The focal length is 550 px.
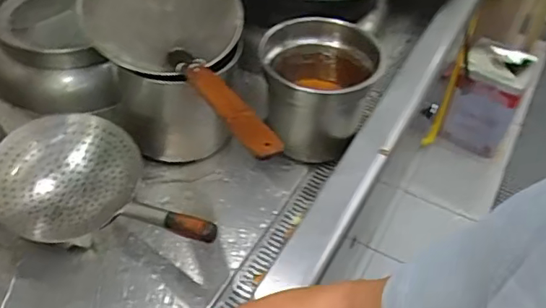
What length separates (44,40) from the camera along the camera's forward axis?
1072mm

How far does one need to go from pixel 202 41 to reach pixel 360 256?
3.122ft

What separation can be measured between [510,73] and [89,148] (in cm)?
150.7

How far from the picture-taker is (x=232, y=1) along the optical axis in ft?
3.424

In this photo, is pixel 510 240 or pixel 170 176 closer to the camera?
pixel 170 176

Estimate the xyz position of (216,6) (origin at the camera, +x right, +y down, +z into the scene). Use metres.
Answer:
(-0.109, -0.282, 1.061)

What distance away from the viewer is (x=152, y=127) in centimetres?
103.3

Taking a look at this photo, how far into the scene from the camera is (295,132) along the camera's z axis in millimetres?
1031

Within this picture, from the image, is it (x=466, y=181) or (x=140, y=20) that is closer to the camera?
(x=140, y=20)

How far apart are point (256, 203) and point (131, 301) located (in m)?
0.276

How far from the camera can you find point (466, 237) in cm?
194.1

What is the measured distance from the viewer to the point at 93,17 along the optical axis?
978mm

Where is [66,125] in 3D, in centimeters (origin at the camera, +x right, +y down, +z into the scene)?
(-36.5, -5.1, 98.1)

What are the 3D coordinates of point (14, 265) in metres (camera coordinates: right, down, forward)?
(-0.420, 0.181, 0.897)

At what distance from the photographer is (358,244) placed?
1.711 meters

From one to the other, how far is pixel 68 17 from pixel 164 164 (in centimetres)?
32.3

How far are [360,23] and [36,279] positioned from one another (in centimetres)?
85.8

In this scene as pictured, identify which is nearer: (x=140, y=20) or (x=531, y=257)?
(x=140, y=20)

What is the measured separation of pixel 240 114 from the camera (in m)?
0.764

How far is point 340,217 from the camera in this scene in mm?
980

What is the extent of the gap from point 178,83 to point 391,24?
65.3 centimetres
